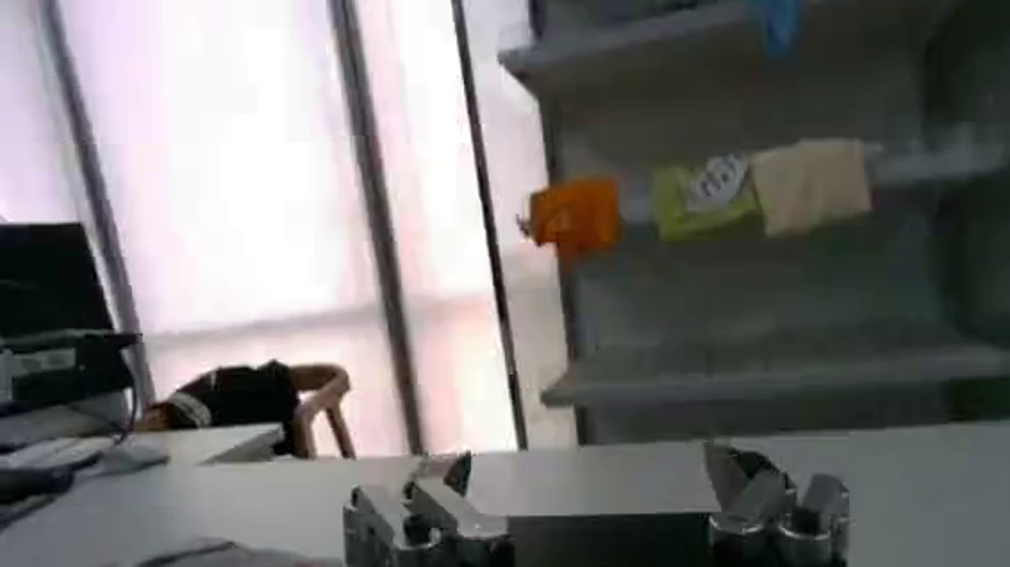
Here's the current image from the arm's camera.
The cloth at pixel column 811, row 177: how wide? About 192 mm across.
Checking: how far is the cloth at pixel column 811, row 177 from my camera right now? 1076 mm.
